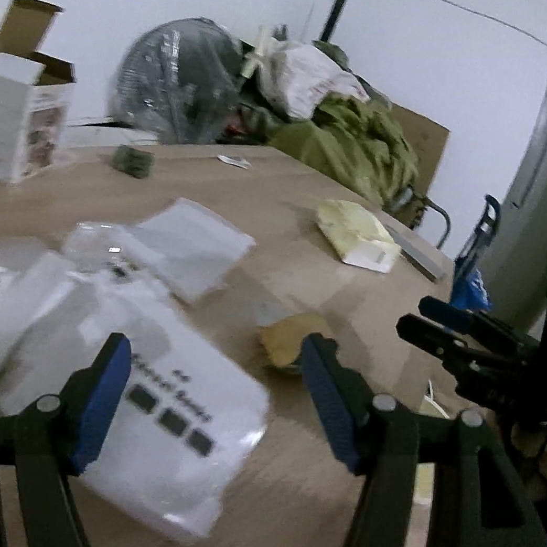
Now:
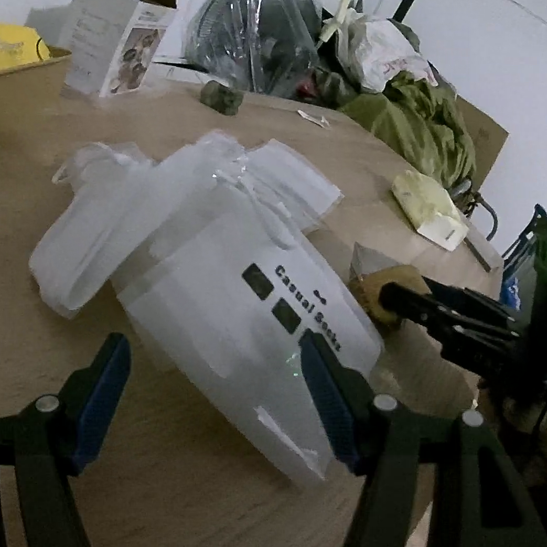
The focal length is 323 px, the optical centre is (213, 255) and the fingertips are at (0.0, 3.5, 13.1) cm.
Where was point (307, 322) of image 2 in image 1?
[165, 402]
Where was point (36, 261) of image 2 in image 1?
out of view
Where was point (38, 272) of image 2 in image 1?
out of view
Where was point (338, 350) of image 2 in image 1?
[204, 424]
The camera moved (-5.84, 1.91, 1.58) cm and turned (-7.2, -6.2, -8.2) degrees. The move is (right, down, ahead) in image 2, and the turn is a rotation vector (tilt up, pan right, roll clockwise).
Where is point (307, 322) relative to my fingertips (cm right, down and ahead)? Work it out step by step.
In image 1: (165, 402)
Lens distortion: too large to triangulate
Depth by eye ≈ 14.1 cm
Right of the camera ≈ 4.3 cm
Down from the camera ≈ 3.1 cm
Offset = (right, down, depth) - fingertips = (4.3, 3.1, 14.1) - (0.0, 3.5, 13.1) = (4.3, -0.4, 1.0) cm
Between the fingers? maybe
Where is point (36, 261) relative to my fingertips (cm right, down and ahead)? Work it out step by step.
In image 1: out of view, so can't triangulate
Depth by eye ≈ 13.2 cm
Right of the camera ≈ -8.1 cm
Down from the camera ≈ 0.3 cm
Offset = (right, down, depth) - fingertips = (-8.1, 0.3, 13.2) - (0.0, 3.5, 13.1) = (-8.1, -3.2, 0.1) cm
Between the fingers? no
